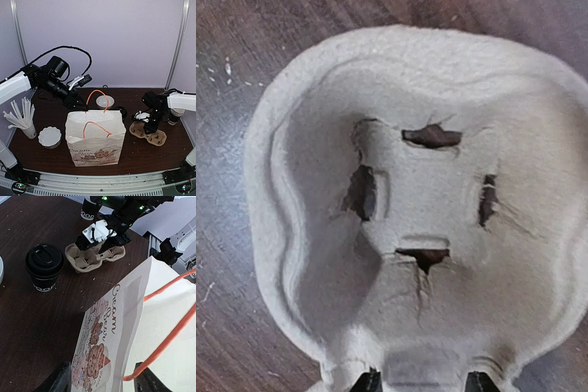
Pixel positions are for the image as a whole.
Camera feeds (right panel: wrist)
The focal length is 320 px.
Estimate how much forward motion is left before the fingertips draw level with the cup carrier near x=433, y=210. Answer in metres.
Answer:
0.054 metres.
